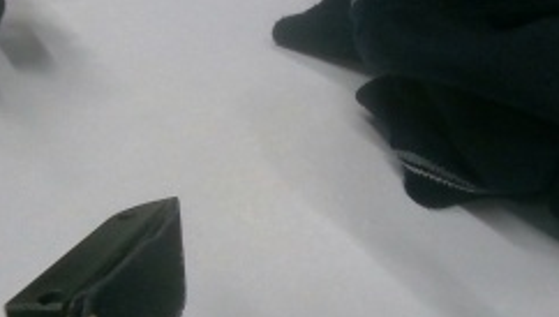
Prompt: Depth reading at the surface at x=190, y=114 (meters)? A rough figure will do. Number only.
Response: 0.27

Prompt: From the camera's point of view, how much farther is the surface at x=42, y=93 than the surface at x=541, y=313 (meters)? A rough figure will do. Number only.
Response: 0.11

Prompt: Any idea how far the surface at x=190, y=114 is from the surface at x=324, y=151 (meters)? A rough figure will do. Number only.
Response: 0.07

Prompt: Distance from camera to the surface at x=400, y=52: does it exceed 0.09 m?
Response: Yes.

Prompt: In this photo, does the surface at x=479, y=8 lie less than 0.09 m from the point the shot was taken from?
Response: No.

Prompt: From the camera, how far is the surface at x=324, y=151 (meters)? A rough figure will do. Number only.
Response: 0.24

